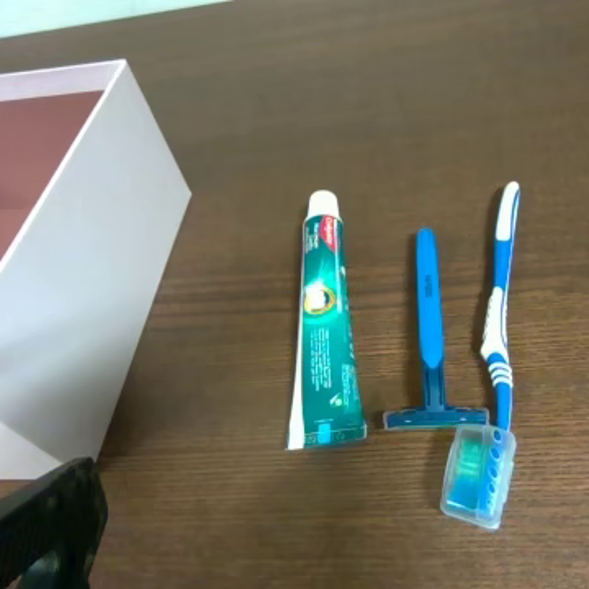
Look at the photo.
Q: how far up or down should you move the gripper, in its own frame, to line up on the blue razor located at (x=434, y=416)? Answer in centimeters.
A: 7.0 cm down
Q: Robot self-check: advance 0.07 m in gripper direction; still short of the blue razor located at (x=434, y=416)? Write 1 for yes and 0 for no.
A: 1
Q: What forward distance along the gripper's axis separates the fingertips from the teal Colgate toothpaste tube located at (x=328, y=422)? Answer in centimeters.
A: 10.8 cm
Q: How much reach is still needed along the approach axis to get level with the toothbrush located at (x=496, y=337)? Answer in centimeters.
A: 13.7 cm
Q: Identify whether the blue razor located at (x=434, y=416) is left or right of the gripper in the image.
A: right
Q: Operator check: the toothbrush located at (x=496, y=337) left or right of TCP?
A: right
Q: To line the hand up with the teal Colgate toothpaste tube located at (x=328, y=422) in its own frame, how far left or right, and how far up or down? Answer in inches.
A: 0.5 in to the left / 2.8 in down
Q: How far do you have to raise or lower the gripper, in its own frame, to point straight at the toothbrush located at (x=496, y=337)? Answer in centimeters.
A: 4.6 cm down
